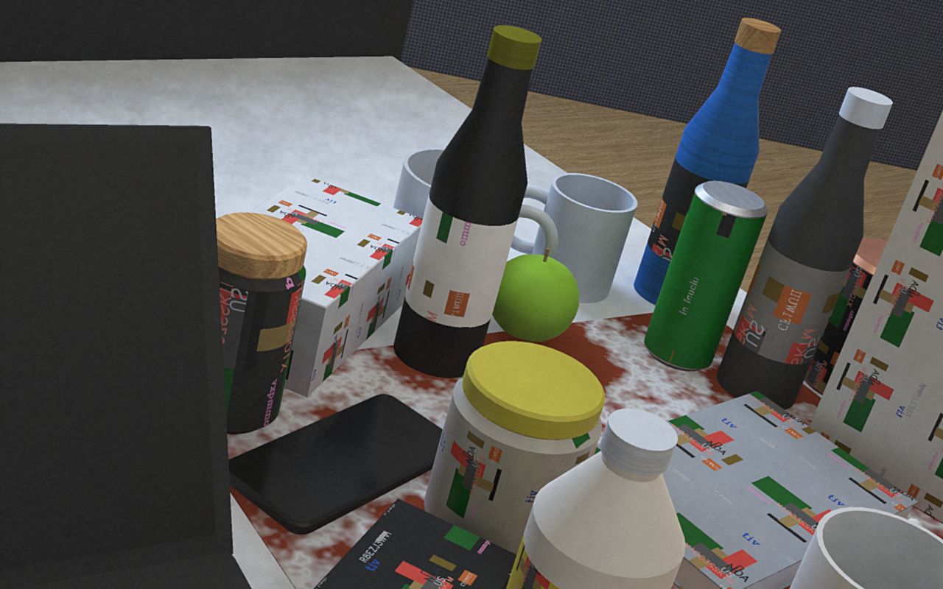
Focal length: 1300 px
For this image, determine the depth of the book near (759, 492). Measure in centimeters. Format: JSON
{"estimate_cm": 79.9}
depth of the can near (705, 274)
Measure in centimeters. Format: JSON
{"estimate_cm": 91.7}
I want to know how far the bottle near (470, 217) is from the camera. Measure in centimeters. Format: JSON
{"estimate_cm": 81.5}
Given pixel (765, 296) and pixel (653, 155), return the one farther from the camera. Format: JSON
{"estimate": "pixel (653, 155)"}
